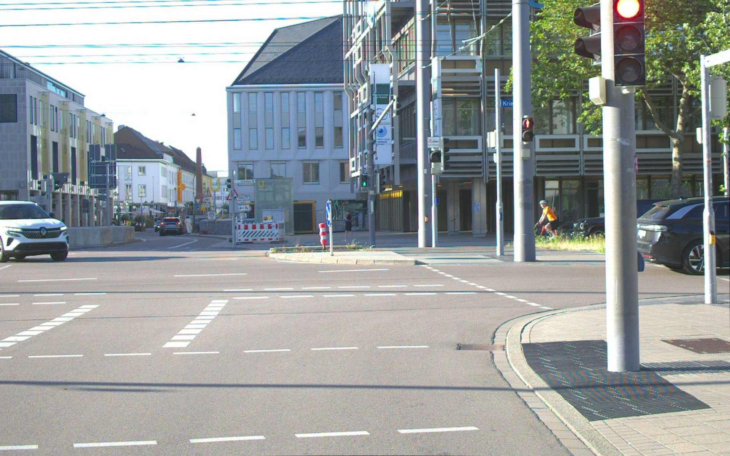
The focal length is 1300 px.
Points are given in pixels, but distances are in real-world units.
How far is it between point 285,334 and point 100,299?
6339 mm

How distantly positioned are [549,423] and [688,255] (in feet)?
56.3

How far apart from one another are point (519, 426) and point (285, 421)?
1.61 meters

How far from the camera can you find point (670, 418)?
9.05 m

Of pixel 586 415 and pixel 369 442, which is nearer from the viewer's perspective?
pixel 369 442

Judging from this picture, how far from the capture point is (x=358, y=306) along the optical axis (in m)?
19.0

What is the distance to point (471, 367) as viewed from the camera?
471 inches

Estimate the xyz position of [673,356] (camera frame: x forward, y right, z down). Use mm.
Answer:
(12796, 3059, 1296)

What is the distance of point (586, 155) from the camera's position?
66.2m

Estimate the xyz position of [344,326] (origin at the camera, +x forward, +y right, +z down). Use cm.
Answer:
(1583, -22, 124)

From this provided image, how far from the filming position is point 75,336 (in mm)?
14968

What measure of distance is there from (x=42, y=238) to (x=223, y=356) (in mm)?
21514

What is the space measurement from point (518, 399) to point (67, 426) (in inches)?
139

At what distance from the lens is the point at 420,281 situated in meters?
24.3

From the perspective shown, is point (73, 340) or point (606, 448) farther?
point (73, 340)

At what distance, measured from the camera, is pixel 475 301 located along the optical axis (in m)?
19.6

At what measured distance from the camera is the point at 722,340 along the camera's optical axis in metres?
13.9

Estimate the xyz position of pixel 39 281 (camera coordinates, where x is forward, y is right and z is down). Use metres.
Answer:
(25.13, -6.23, 1.11)

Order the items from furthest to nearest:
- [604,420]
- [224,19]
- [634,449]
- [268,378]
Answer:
1. [224,19]
2. [268,378]
3. [604,420]
4. [634,449]

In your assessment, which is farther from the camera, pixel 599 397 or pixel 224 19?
pixel 224 19

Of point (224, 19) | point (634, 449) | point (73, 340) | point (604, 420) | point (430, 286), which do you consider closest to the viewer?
point (634, 449)

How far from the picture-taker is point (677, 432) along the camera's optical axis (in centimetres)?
846

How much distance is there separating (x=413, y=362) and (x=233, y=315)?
5.79 meters
